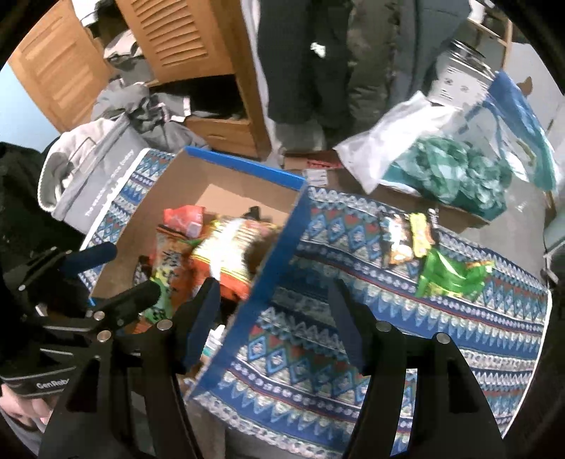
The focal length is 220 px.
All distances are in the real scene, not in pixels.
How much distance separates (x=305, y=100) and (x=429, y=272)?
43.7cm

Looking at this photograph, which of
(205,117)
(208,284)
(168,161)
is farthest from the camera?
(205,117)

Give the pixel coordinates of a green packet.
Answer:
(448, 275)

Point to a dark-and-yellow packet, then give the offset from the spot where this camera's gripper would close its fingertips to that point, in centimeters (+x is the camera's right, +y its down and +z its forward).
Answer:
(405, 236), offset (18.9, -2.5, 14.2)

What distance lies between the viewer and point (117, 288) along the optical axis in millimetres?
291

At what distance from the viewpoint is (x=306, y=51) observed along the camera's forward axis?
1.129 feet

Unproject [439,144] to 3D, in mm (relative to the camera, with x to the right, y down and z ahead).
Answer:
(327, -166, 313)

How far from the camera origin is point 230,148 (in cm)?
88.1

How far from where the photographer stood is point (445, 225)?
1.401 feet

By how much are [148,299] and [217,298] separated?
0.160ft

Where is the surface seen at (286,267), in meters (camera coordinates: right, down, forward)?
(0.019, 0.057, 0.316)

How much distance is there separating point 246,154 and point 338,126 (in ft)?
1.61

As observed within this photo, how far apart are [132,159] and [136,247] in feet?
1.16

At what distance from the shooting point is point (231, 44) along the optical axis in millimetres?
448

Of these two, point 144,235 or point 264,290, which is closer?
point 264,290

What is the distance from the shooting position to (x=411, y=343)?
2.61 inches

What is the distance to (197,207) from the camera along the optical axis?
0.32 metres

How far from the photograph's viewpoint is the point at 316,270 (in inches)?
11.64

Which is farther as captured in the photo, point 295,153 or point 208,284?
point 295,153
